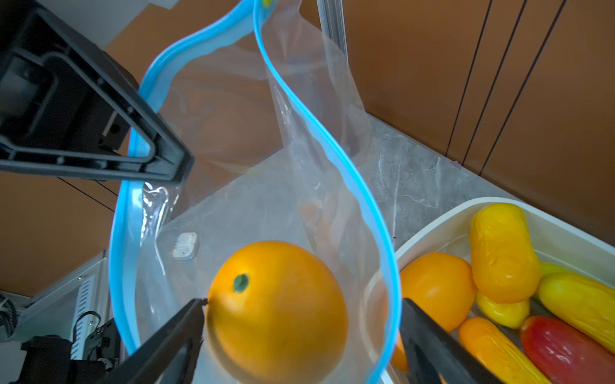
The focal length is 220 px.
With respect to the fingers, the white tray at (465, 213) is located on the right.
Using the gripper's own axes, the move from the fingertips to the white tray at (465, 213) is 23.1 centimetres to the right, 7.8 centimetres down and 19.6 centimetres forward.
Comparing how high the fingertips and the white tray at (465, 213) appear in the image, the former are lower.
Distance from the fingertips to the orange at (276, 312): 1.4 centimetres.
